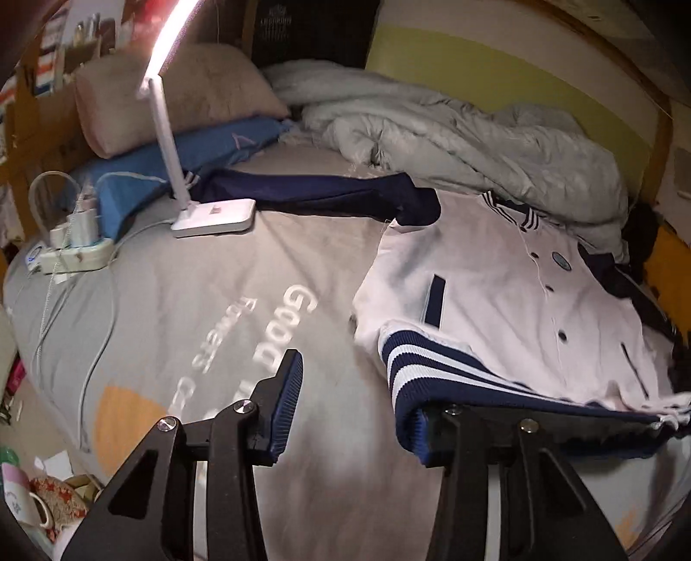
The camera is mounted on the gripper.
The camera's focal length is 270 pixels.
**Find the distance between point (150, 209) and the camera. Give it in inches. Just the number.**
14.9

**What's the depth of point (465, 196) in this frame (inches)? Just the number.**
23.5

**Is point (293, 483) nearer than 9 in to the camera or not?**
Yes.

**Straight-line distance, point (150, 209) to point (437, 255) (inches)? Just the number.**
19.9

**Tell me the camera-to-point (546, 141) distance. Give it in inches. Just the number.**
20.6

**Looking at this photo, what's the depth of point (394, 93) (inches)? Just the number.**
24.4

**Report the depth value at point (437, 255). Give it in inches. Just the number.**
14.8

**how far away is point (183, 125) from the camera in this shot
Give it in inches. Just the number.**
17.6

